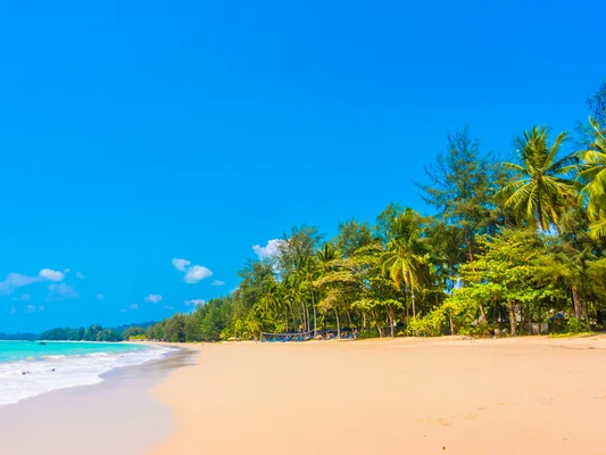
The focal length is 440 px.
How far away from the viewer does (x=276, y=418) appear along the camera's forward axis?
5439 mm

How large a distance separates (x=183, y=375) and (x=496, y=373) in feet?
27.6

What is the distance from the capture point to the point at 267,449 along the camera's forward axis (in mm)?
4033

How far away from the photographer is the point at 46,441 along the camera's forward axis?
4975 millimetres

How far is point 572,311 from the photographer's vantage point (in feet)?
79.8

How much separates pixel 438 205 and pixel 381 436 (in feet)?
86.5

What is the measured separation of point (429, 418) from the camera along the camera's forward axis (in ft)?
15.9

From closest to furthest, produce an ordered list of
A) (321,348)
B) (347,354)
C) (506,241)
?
(347,354), (506,241), (321,348)

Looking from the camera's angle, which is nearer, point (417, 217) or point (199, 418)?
point (199, 418)

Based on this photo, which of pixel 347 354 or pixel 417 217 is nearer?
pixel 347 354

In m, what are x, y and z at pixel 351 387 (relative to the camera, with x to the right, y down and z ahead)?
(0.87, 2.83, 7.73)

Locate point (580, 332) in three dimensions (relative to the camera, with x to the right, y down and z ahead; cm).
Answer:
(1268, 481, 1980)

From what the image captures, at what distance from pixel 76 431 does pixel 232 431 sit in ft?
6.76

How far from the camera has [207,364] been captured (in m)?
17.5

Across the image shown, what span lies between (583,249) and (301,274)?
30.5 metres

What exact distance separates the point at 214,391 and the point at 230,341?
65828 millimetres

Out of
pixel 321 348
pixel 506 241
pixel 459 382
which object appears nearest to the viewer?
pixel 459 382

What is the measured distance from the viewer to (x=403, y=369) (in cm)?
1032

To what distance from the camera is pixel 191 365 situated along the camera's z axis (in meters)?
17.4

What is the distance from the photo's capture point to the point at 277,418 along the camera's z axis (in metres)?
5.44

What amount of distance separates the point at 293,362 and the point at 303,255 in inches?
1440

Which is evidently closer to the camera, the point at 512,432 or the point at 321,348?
the point at 512,432

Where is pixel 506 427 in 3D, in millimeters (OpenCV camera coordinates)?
(1974, 1935, 4212)
